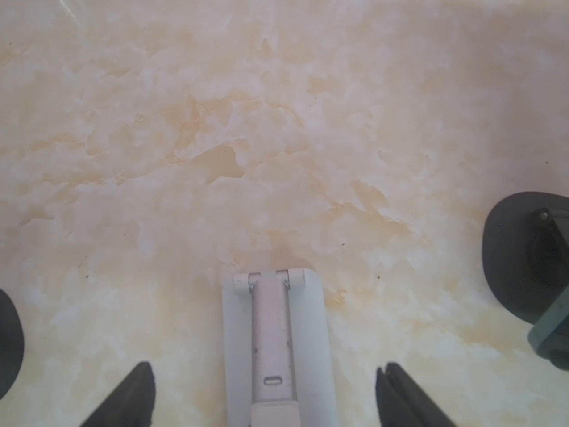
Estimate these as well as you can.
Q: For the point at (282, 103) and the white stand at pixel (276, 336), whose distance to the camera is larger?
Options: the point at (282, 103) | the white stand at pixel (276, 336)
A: the point at (282, 103)
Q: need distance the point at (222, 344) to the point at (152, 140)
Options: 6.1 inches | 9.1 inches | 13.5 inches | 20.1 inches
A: 6.1 inches
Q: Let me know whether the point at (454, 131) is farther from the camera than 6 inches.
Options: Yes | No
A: Yes
